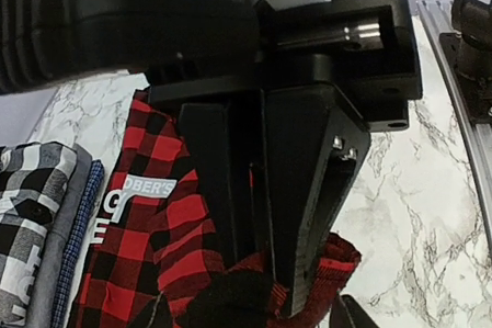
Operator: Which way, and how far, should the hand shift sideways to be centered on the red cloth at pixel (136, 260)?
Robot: About 12.8cm to the left.
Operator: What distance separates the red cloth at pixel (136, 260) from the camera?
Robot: Depth: 39.1cm.
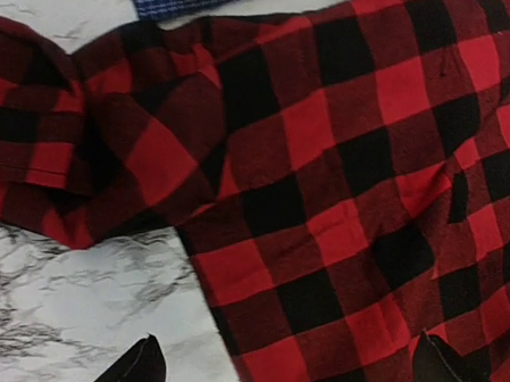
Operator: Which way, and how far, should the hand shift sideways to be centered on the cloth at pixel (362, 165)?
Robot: About 5.3cm to the right.
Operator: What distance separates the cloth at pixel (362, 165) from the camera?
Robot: Depth: 26.6cm.
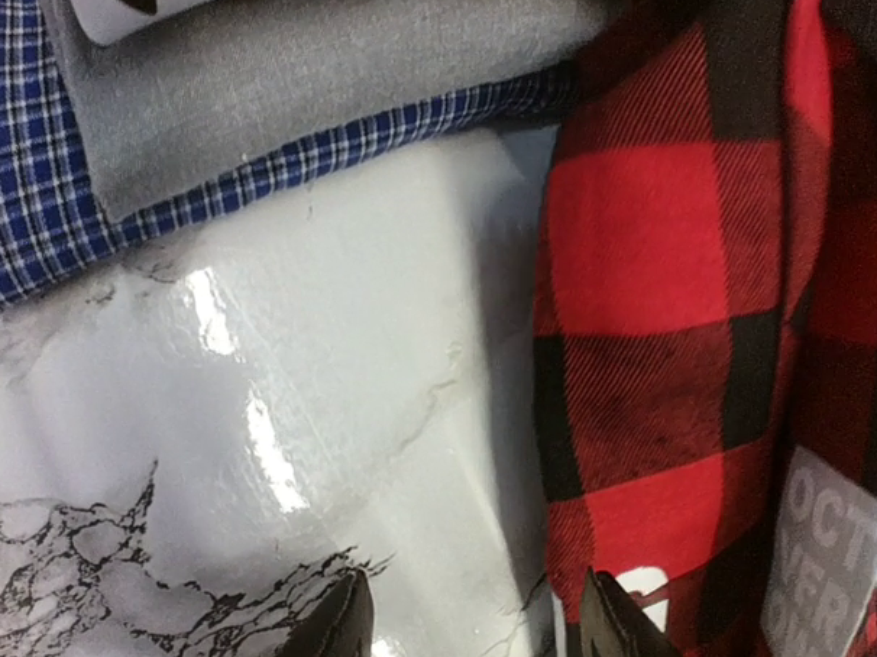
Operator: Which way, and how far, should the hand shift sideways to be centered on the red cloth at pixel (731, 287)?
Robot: About 5.0cm to the right.
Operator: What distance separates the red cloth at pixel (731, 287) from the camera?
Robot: Depth: 8.7cm.
